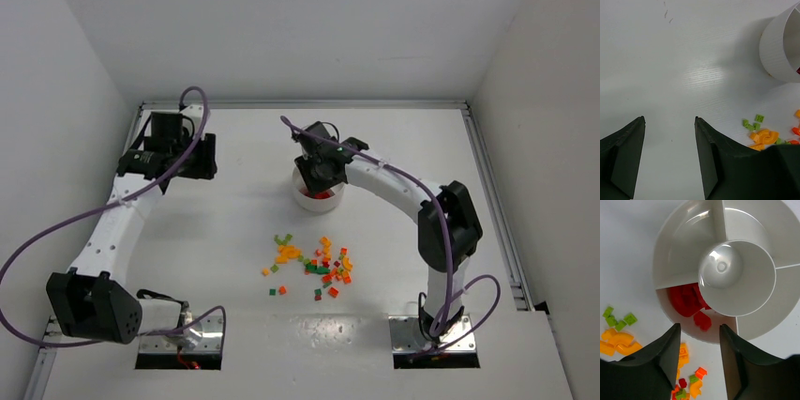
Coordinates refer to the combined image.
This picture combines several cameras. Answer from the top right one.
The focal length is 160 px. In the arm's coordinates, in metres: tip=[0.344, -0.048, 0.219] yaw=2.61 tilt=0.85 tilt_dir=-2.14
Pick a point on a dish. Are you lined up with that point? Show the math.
Dish: at (781, 45)
Spot straight below the gripper: (669, 106)
Error right in the image ≈ 0.188 m
Error up in the image ≈ 0.104 m
Image right, in the arm's axes = (cos(yaw), sin(yaw)) = (cos(2.61), sin(2.61)) = (-0.862, 0.507)
Image up, in the arm's axes = (-sin(yaw), cos(yaw)) = (-0.507, -0.862)
Move = error right × image right + error up × image up = 0.188 × (-0.862, 0.507) + 0.104 × (-0.507, -0.862) = (-0.215, 0.006) m
Target = tip + move = (0.344, -0.048) + (-0.215, 0.006) = (0.129, -0.042) m
Distance to move = √((-0.215)² + 0.006²) = 0.215 m
Lined up (within 0.02 m)? 0.215 ≥ 0.02, so no
